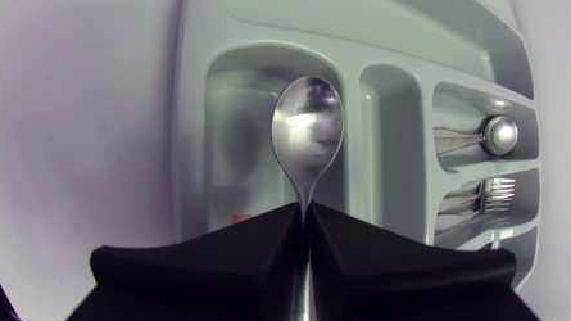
Planning a pinch grasp on the spoon located at x=309, y=118: how wide is it? No need to be exact. Tell me briefly.
=> About 1 inch across.
How much length does the spoon located at x=309, y=118 have? No need to be exact. Tell me briefly.
=> I make the spoon located at x=309, y=118 about 2 inches.
